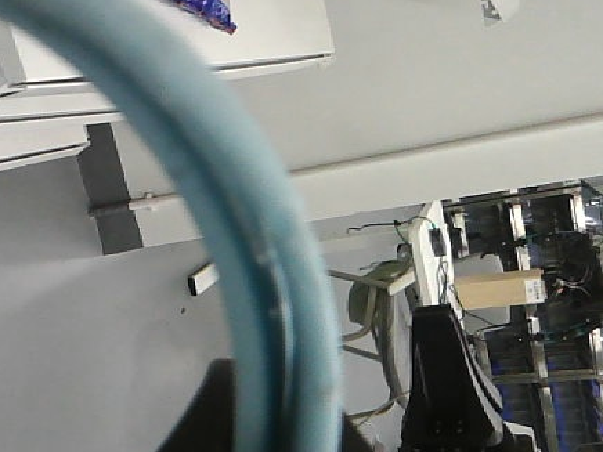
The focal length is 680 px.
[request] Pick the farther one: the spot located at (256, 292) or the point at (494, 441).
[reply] The point at (494, 441)
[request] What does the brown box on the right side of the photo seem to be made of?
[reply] It seems to be made of cardboard.
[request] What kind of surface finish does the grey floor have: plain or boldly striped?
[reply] Plain, without bold stripes
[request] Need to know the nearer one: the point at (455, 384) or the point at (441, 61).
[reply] The point at (455, 384)
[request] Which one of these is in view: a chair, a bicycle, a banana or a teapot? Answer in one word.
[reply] Chair
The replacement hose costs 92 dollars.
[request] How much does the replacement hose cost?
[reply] The replacement hose costs 92 dollars.
